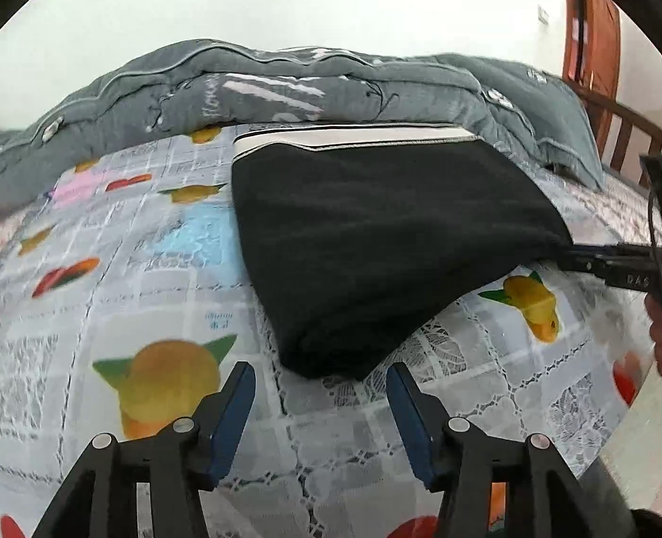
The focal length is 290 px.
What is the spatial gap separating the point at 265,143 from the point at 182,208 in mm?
109

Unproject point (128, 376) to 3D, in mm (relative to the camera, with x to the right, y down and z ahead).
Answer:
(-103, 53, 115)

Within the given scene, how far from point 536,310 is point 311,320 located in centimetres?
16.2

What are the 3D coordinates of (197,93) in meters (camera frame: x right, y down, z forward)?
(-0.230, -0.316, 0.409)

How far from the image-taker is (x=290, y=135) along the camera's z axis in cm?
29.8

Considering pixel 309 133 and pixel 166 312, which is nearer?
pixel 166 312

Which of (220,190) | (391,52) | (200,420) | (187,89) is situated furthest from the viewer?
(391,52)

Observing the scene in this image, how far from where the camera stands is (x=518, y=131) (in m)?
0.55

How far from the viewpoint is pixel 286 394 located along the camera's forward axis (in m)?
0.12

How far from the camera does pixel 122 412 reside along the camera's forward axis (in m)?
0.10

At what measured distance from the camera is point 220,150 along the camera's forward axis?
0.42 metres

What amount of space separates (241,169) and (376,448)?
24.8cm

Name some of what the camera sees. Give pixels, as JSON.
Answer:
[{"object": "wooden bed rail", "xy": [655, 129]}, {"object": "fruit-print lace cloth", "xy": [159, 335]}]

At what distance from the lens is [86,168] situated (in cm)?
36.6

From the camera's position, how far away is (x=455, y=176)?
0.851 ft

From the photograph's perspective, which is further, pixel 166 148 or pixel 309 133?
pixel 166 148

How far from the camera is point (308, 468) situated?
9.7 centimetres

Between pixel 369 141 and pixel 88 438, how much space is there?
1.132 ft
